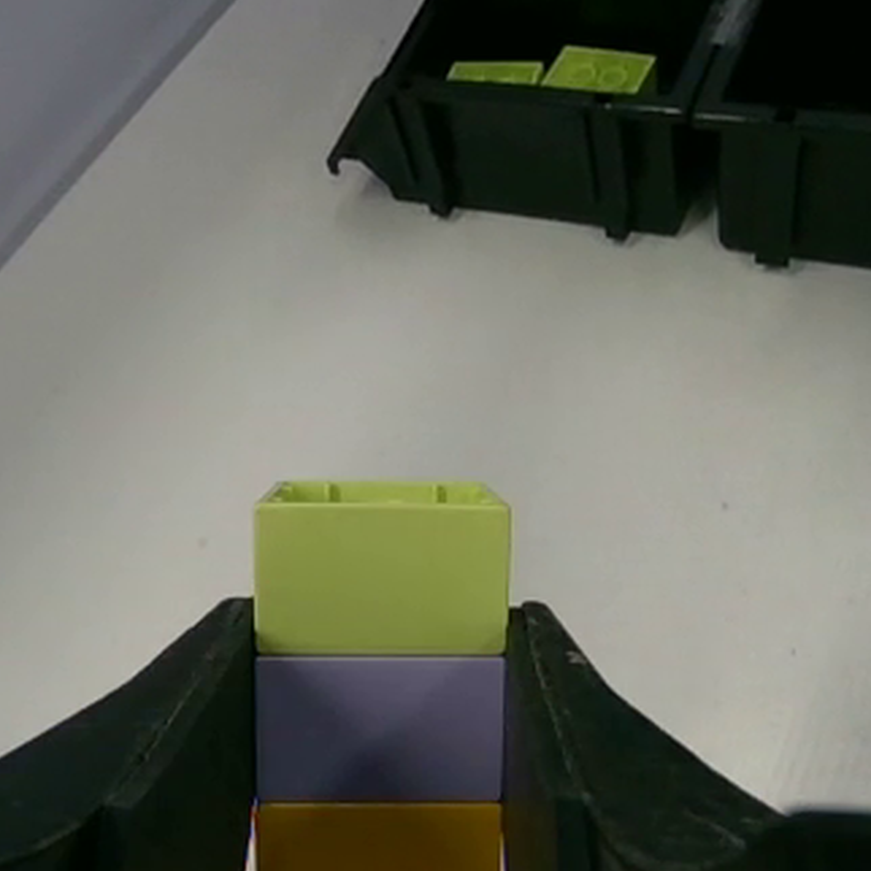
Which has less clearance from the photo's top edge, the lavender brick seen at x=363, y=728 or the lime brick seen at x=363, y=566?
a) the lime brick
b) the lavender brick
a) the lime brick
When a scanner sweeps this picture from top to bottom, does it reach the lime brick seen at x=363, y=566 earlier than the lavender brick seen at x=363, y=728?
a) no
b) yes
b) yes
